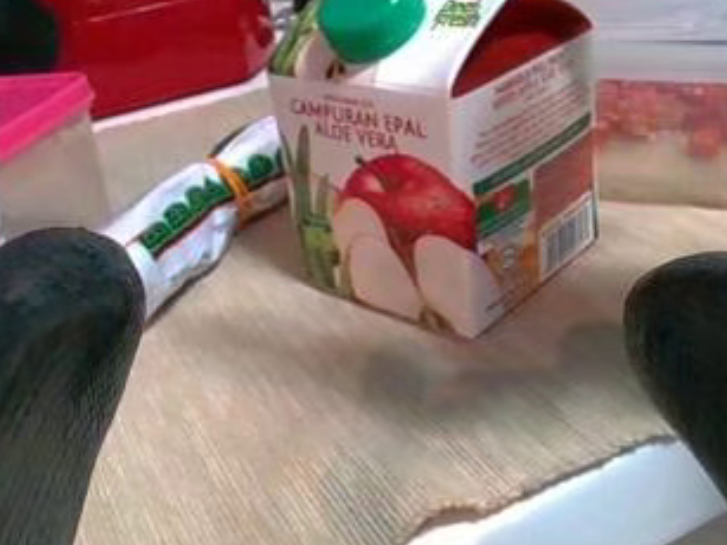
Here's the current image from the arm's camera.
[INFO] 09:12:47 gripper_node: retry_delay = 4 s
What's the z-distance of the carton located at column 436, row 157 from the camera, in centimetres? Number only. 24.4
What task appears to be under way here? The gripper may be about to pick up the drink carton, though the photo doesn't make this certain.
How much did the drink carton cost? Can't tell from the photo.
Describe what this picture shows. Two dark gripper fingers frame a beige surface with a green-capped apple and aloe vera drink carton, a rolled-up white packet held by an orange band, and some plastic containers behind.
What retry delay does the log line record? The log line records a retry delay of 4 s.
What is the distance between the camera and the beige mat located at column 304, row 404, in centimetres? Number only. 25.0
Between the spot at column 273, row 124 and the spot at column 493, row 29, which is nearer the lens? spot at column 493, row 29
